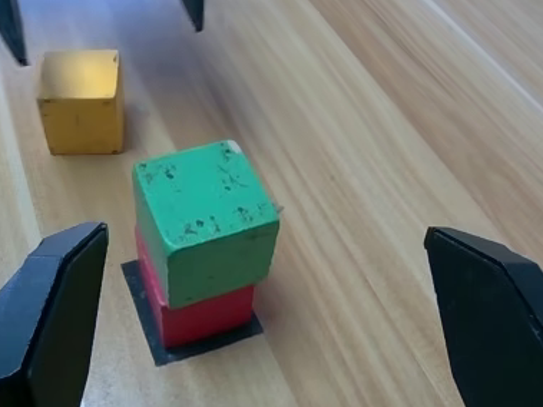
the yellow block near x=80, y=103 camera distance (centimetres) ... 27.1
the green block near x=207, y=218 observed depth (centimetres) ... 18.9
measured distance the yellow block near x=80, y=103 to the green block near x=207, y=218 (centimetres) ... 12.2
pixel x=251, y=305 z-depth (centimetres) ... 23.7
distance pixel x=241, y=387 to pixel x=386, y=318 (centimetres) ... 7.5
